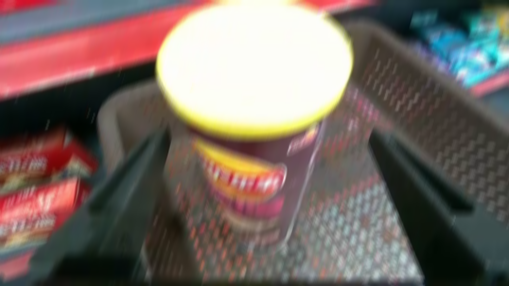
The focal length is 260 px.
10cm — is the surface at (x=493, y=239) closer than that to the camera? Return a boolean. True
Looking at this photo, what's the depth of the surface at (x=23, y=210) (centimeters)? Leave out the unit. 46.1
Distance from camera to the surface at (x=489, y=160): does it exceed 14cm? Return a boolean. True
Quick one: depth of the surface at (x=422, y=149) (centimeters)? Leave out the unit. 34.5
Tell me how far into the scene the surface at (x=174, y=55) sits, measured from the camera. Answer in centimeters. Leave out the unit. 11.5
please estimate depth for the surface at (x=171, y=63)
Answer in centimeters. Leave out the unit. 11.2
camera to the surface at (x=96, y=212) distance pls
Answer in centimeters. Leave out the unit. 7.5
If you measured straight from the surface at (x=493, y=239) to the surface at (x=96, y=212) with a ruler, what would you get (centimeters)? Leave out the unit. 11.0
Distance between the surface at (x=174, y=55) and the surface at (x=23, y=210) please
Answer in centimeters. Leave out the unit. 53.7
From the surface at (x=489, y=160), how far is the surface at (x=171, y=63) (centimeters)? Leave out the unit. 34.1
